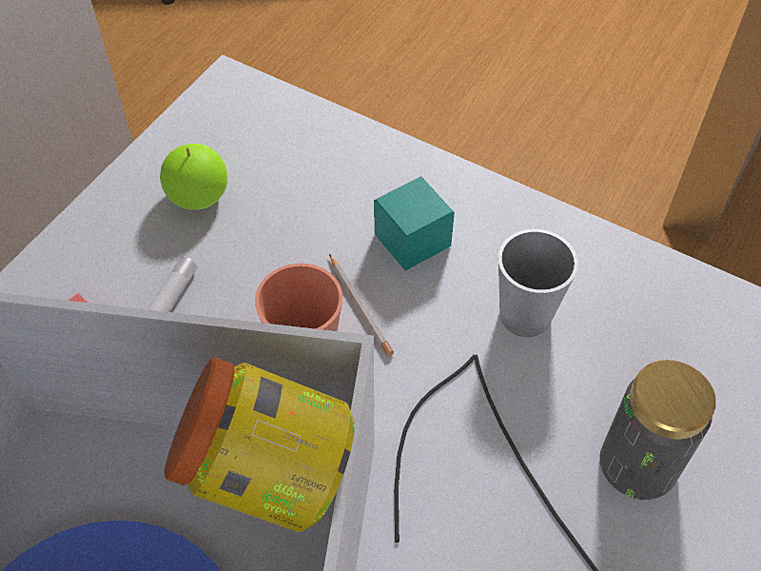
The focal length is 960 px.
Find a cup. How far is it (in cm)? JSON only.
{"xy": [534, 270], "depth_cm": 85.6}
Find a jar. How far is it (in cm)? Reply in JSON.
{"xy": [262, 444], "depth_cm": 56.6}
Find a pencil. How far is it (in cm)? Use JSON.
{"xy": [362, 308], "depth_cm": 86.7}
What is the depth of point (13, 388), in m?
0.780
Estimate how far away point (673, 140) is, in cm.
184.9
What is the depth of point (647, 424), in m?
0.683
